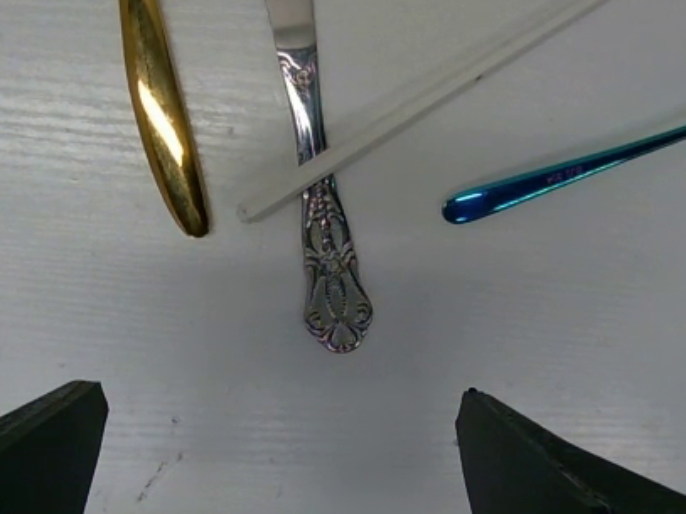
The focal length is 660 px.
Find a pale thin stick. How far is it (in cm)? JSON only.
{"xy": [275, 186], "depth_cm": 24.0}
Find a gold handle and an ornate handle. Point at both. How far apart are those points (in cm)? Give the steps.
Gold handle: pixel (177, 160), depth ≈ 23.6 cm
Ornate handle: pixel (339, 312), depth ≈ 25.5 cm
Offset across the image ≈ 7.9 cm
Depth offset = 25.5 - 23.6 = 1.9 cm
Distance = √(offset across the image² + depth offset²) = √(7.9² + 1.9²) = 8.1 cm
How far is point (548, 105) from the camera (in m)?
0.24
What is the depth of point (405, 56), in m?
0.24
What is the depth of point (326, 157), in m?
0.24
